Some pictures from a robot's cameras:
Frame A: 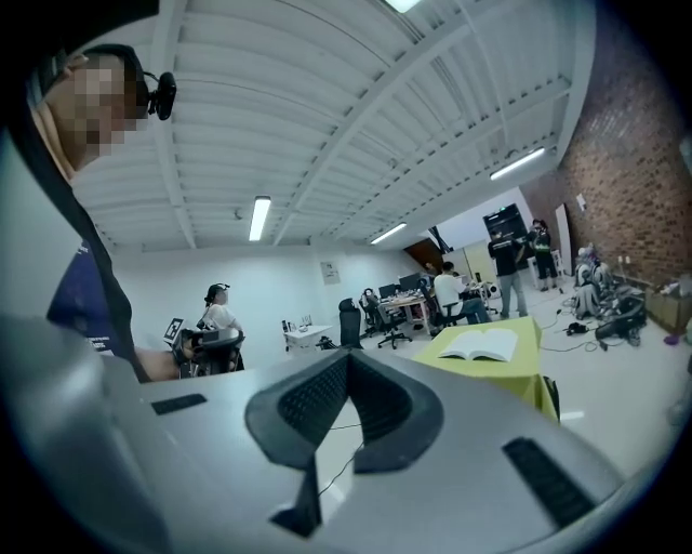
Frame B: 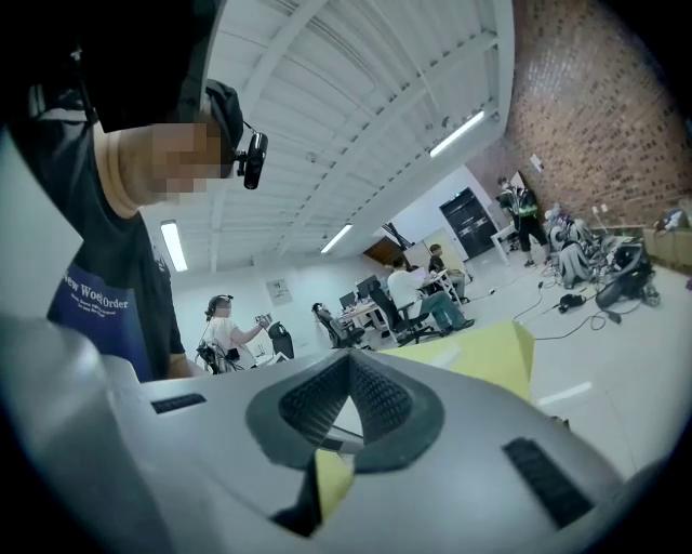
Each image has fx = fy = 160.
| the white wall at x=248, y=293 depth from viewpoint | 3.25 meters |
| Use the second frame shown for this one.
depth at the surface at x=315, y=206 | 2.74 meters |
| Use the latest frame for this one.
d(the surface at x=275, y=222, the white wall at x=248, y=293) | 1.66 meters |
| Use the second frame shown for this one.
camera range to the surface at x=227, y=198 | 1.88 meters |
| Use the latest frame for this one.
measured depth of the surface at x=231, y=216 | 2.23 meters |
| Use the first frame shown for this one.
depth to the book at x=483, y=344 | 0.58 meters |
